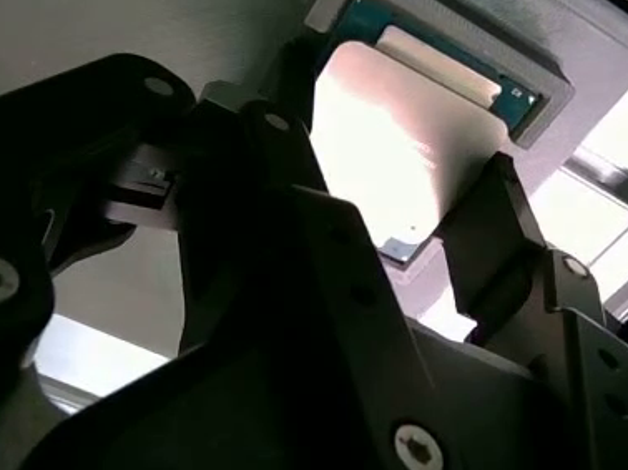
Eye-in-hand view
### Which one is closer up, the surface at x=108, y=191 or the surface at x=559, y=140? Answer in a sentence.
Comparing the surface at x=108, y=191 and the surface at x=559, y=140, the smaller distance from the camera belongs to the surface at x=108, y=191.

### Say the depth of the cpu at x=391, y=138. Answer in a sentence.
In this image, the depth of the cpu at x=391, y=138 is roughly 14.2 cm.

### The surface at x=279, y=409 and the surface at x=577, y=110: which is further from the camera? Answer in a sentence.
Ranking the surface at x=279, y=409 and the surface at x=577, y=110 by depth, the farther comes out as the surface at x=577, y=110.

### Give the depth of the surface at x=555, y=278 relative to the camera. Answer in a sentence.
The surface at x=555, y=278 is at a depth of 11.4 cm.

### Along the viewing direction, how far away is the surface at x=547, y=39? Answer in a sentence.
The surface at x=547, y=39 lies at roughly 13.9 cm from the camera.

